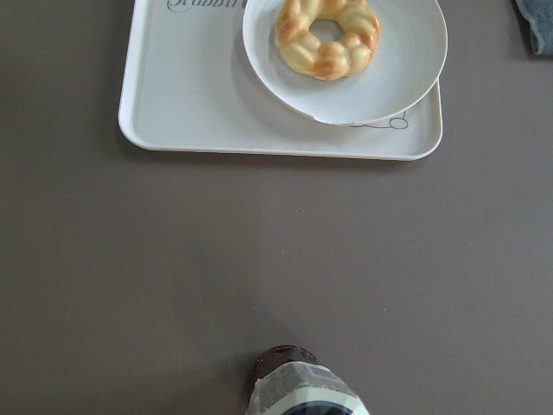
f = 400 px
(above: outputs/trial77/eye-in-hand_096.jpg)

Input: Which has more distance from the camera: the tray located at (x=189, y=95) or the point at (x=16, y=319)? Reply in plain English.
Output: Between the tray located at (x=189, y=95) and the point at (x=16, y=319), the one that lies farther from the camera is the tray located at (x=189, y=95).
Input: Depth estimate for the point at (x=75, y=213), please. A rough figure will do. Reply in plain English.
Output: Relative to the camera, the point at (x=75, y=213) sits at a depth of 36 cm.
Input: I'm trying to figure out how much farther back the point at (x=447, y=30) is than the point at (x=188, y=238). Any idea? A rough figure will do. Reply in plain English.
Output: The distance from the camera to the point at (x=447, y=30) minus the distance to the point at (x=188, y=238) comes out to 7 cm.
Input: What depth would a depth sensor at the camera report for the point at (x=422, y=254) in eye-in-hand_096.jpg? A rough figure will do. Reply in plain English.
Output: The point at (x=422, y=254) in eye-in-hand_096.jpg has a depth from the camera of 37 cm.
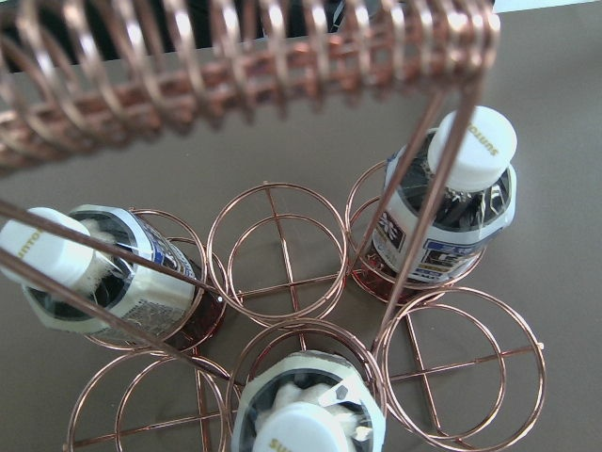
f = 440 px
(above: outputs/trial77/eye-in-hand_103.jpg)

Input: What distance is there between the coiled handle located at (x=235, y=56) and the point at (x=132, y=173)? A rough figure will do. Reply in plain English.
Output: The distance separating the coiled handle located at (x=235, y=56) and the point at (x=132, y=173) is roughly 39 cm.
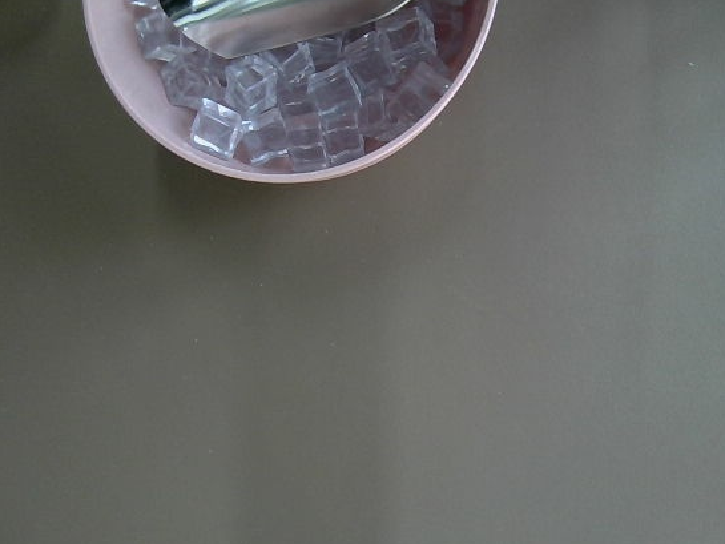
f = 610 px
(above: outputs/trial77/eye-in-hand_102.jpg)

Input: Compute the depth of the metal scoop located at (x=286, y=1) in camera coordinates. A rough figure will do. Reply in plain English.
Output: The metal scoop located at (x=286, y=1) is at a depth of 32 cm.
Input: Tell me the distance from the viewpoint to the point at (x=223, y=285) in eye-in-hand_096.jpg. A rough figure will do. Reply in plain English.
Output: The picture puts the point at (x=223, y=285) in eye-in-hand_096.jpg at a depth of 35 cm.
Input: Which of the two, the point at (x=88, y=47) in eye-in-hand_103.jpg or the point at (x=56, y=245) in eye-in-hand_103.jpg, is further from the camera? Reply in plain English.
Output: Looking at the point at (x=88, y=47) in eye-in-hand_103.jpg and the point at (x=56, y=245) in eye-in-hand_103.jpg, the one further back is the point at (x=56, y=245) in eye-in-hand_103.jpg.
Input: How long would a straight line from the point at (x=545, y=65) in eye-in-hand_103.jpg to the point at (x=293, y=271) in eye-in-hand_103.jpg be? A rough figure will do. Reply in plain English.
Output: The real-world distance between the point at (x=545, y=65) in eye-in-hand_103.jpg and the point at (x=293, y=271) in eye-in-hand_103.jpg is approximately 32 cm.
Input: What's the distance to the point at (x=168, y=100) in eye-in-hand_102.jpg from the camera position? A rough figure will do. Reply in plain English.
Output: From where the picture was taken, the point at (x=168, y=100) in eye-in-hand_102.jpg is about 35 cm away.
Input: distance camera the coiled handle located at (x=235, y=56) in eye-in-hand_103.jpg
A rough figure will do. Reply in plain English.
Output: Seen from the camera, the coiled handle located at (x=235, y=56) in eye-in-hand_103.jpg lies at a depth of 6 cm.
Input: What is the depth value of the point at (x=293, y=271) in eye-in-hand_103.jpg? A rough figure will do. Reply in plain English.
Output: The point at (x=293, y=271) in eye-in-hand_103.jpg sits 38 cm from the camera.
